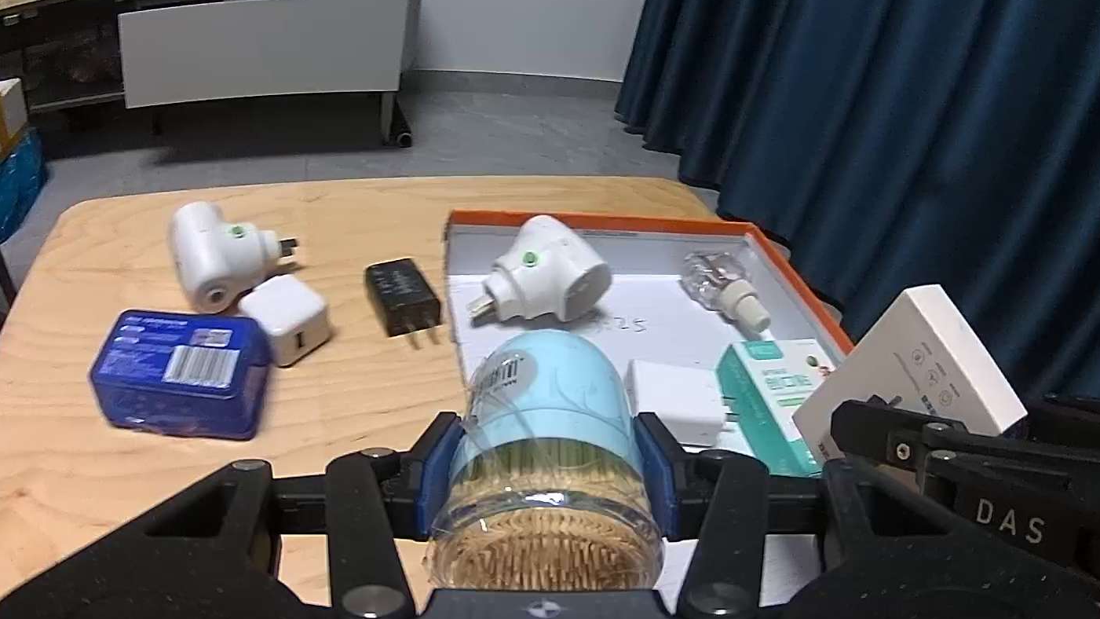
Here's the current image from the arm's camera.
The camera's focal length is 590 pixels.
> To put the white USB charger at (x=286, y=318) dead centre, is aiming the camera a bit more to the right the correct fix?
No
> Suppose you list the objects from nearest to farthest relative to the camera. Is the light blue cap at (x=564, y=388) listed later than the white USB charger at (x=286, y=318)?
No
> Suppose something hits the light blue cap at (x=564, y=388) on the side next to the white USB charger at (x=286, y=318). Does the light blue cap at (x=564, y=388) move right or left in the image?
Right
> Does the blue plastic case at (x=183, y=377) appear somewhere other than left of the photo's centre?
No
> Flicking between left and right images of a stereo camera here, which would appear to jump less: the light blue cap at (x=564, y=388) or the black charger at (x=404, y=298)?
The black charger
